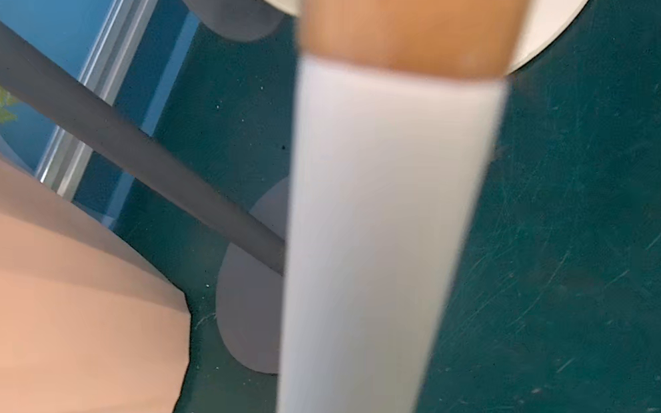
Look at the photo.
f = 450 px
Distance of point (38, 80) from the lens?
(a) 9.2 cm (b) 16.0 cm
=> (b)
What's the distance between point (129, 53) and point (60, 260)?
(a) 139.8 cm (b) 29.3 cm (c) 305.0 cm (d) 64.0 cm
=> (b)
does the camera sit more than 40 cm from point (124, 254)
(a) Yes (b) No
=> (b)
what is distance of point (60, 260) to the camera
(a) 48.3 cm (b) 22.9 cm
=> (b)
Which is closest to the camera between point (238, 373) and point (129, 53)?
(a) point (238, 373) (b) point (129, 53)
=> (a)
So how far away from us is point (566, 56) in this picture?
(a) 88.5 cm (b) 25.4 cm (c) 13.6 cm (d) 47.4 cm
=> (b)
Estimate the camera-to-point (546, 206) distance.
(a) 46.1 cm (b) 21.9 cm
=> (b)
